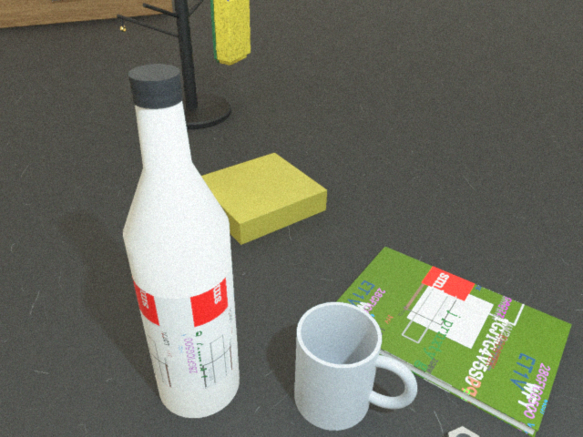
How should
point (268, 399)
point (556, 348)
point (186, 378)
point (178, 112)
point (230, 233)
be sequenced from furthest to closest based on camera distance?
point (230, 233) → point (556, 348) → point (268, 399) → point (186, 378) → point (178, 112)

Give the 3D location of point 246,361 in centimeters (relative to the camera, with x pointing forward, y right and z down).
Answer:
(48.8, -4.5, 14.3)

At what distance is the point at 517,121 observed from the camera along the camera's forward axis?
96.8 cm

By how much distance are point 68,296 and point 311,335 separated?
0.294 metres

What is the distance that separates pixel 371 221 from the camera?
0.685 meters

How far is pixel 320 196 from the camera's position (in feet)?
2.237

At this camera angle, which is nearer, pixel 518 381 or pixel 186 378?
pixel 186 378

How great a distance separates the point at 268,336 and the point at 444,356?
7.07 inches

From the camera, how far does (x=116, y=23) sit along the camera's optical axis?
58.66 inches

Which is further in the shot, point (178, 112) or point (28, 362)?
point (28, 362)

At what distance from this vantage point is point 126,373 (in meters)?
0.474

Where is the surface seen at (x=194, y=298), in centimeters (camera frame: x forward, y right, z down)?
(35.4, -7.0, 5.8)

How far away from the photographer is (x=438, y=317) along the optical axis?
1.728 ft

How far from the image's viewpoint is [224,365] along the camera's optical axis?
1.367 ft

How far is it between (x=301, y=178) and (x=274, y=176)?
0.040 meters

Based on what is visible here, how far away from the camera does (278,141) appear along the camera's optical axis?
2.876 feet
